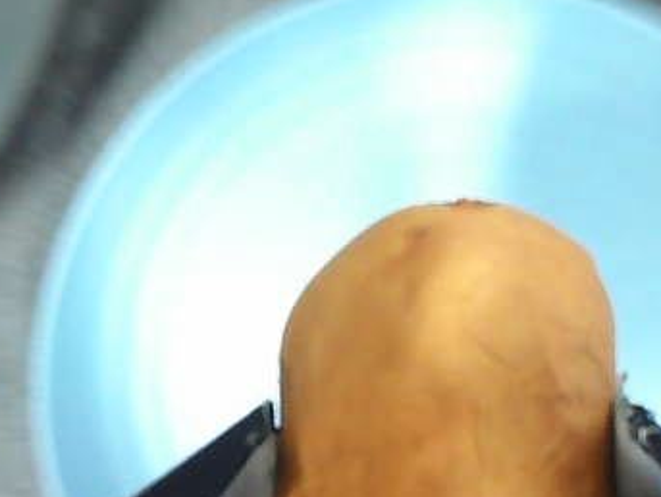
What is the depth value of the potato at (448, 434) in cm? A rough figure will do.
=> 10 cm
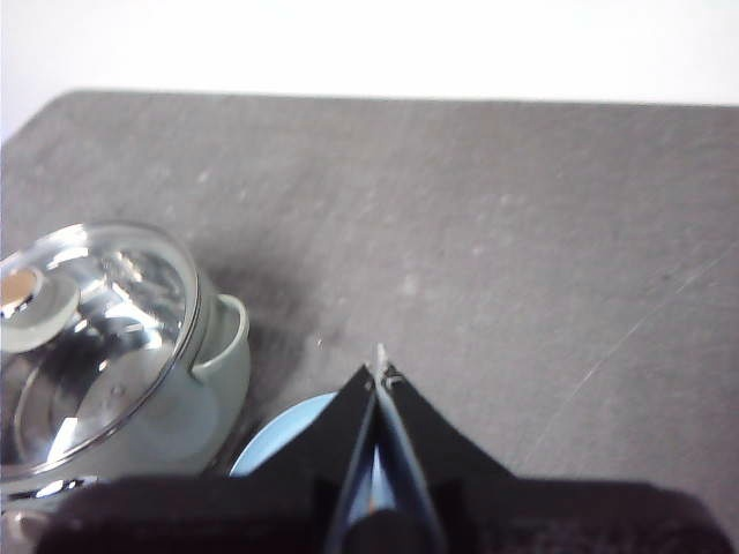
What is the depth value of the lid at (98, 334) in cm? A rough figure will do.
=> 46 cm
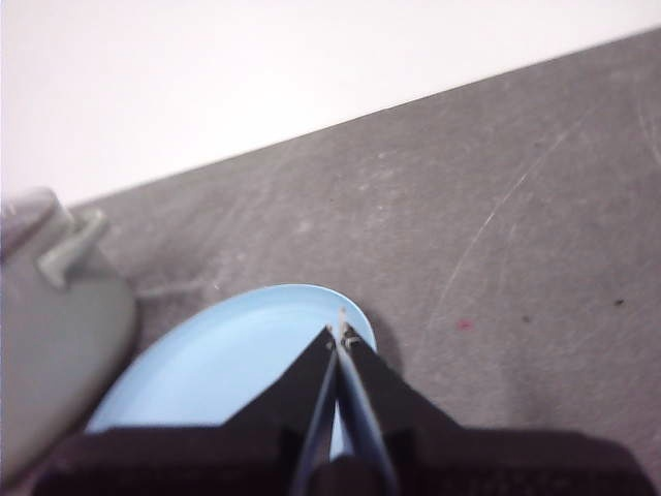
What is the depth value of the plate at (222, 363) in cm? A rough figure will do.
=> 32 cm
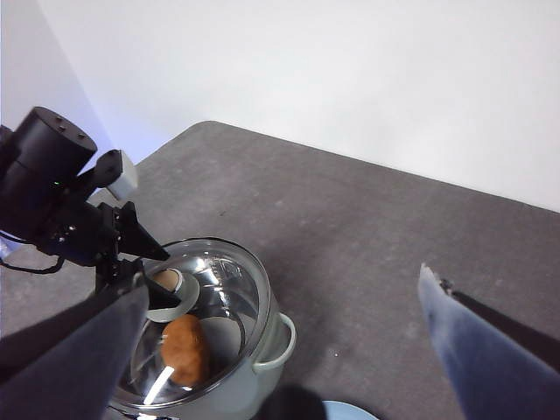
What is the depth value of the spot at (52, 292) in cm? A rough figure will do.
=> 66 cm
